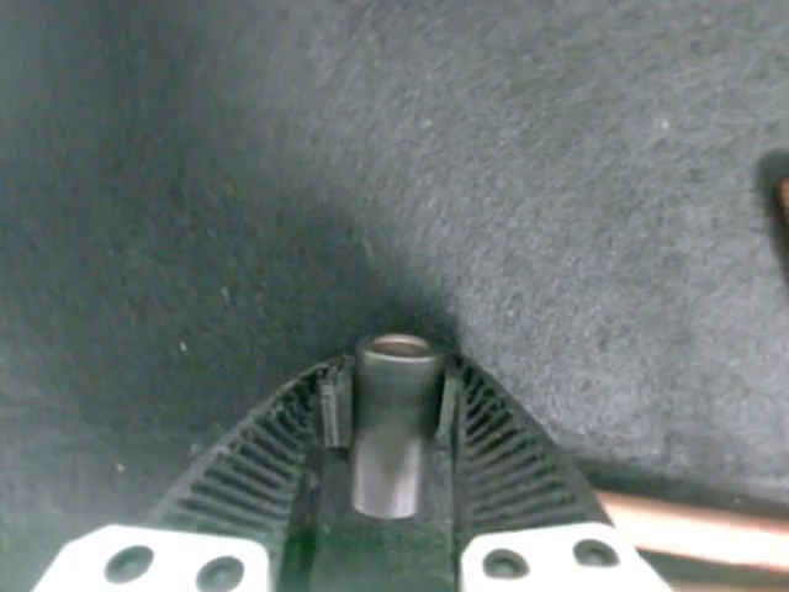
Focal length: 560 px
In the real world, the longest dimension of the dark sleeve is about 0.042 metres.
The direct distance between the copper bolt near (690, 524) and the black counter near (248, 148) works out to 0.143 metres.
The depth at the black counter is 0.138 metres.
The physical width of the dark sleeve comes out to 0.019 metres.
